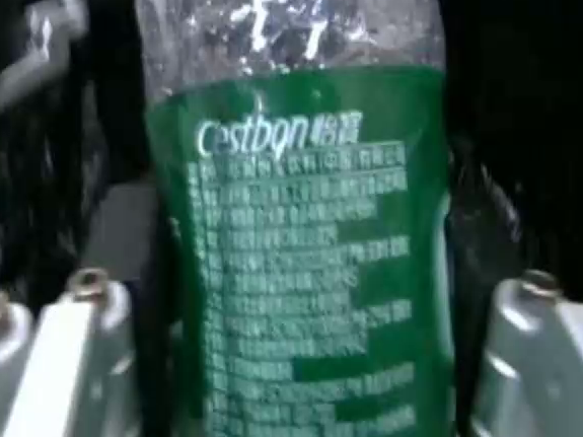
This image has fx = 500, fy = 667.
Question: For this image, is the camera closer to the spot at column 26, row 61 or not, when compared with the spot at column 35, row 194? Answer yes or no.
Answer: yes

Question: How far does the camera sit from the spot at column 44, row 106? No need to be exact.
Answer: 17 cm

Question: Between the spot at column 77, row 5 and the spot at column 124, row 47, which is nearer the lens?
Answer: the spot at column 77, row 5

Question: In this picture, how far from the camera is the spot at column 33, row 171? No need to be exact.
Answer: 18 cm

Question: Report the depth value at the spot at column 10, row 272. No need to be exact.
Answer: 18 cm

